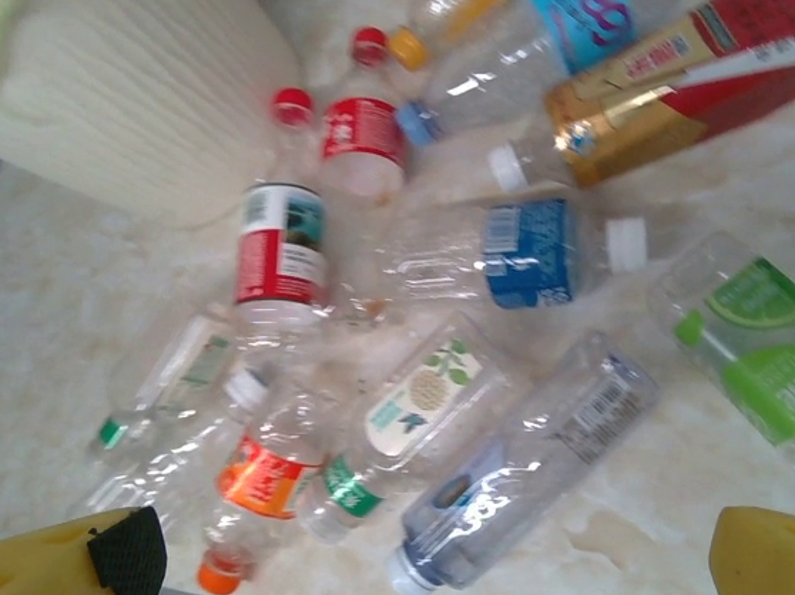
Input: Would the barcode be in the half of this photo touching the neighbouring image if the neighbour went on the left?
Output: No.
Input: In a left-right flipped copy of this picture, which side would the green-labelled bottle at column 768, row 353 be on relative to the barcode, right or left?
Output: Left.
Input: If this photo were mirrored horizontally, would the blue-labelled bottle at column 526, row 249 appear to the right or left of the red-and-white-labelled bottle at column 281, row 246?
Output: Left.
Input: Suppose the blue-labelled bottle at column 526, row 249 and the green-labelled bottle at column 768, row 353 trade spots. Would the blue-labelled bottle at column 526, row 249 then be the one farther right in the image?
Output: Yes.
Input: Which of the blue-labelled bottle at column 526, row 249 or the barcode survives longer if the picture is cropped upward from its bottom?
Output: The blue-labelled bottle.
